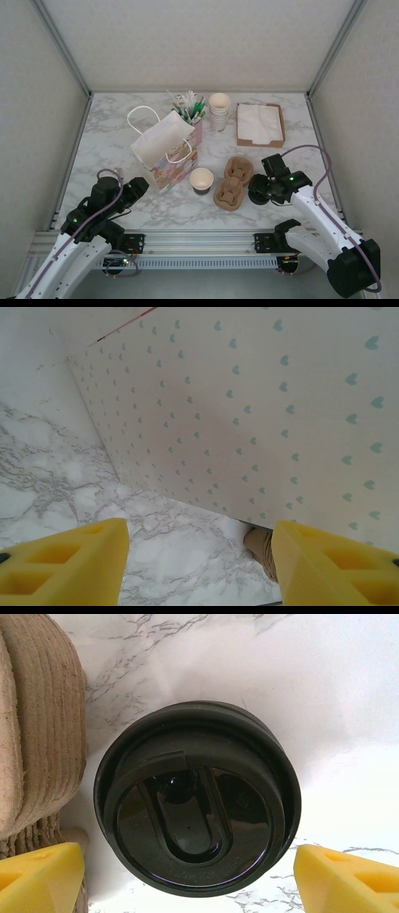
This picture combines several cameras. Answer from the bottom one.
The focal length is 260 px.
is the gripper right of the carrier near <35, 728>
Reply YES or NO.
YES

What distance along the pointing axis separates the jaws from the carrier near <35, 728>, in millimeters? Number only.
22

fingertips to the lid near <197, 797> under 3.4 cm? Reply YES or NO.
YES

